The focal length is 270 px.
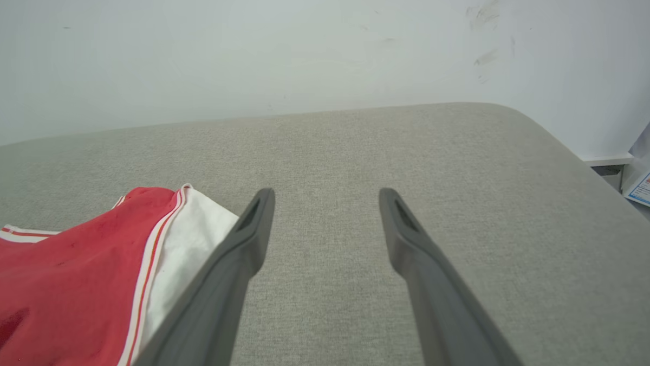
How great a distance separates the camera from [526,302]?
0.20 meters

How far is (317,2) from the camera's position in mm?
487

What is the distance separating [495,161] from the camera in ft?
1.05

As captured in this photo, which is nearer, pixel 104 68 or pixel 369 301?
pixel 369 301

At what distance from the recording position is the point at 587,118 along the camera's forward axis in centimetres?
64.6

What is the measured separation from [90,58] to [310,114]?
0.51m

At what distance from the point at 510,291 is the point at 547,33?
59.6 centimetres

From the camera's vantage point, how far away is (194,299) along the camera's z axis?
6.3 centimetres

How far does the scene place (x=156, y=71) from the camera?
559mm

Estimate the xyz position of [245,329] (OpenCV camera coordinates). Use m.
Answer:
(-0.059, 0.108, 0.194)

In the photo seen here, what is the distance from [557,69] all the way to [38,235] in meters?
0.93

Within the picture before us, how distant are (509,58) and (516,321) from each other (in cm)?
58.0

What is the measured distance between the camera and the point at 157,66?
0.55 m

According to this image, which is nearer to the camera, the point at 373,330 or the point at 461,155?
the point at 373,330

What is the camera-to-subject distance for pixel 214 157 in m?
0.36

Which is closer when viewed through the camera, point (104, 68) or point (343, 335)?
point (343, 335)

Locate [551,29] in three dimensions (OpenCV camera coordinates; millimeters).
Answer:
(464, -315, 517)
